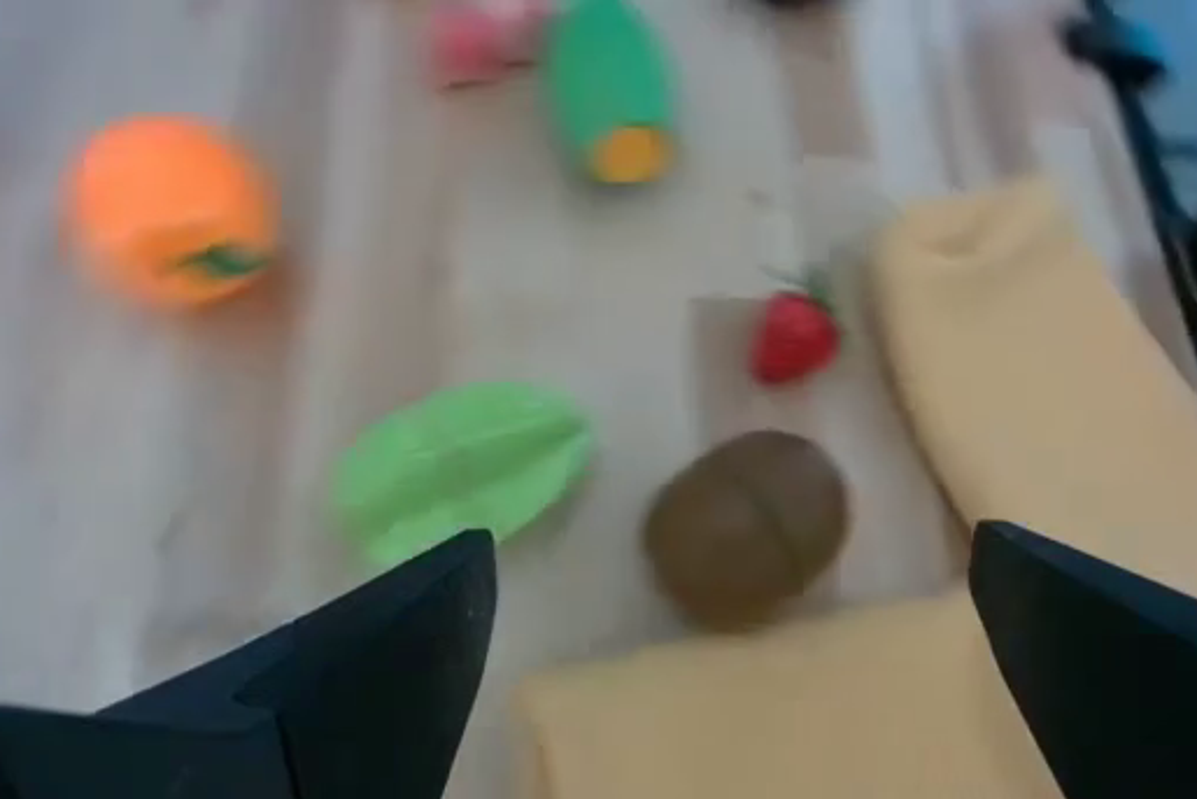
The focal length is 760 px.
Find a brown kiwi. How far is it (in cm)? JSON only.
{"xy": [744, 525], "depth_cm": 21.5}
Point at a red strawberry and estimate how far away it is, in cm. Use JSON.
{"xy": [797, 341], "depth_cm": 26.4}
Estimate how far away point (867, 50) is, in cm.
35.9
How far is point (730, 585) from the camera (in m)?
0.215
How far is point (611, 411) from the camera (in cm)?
26.7
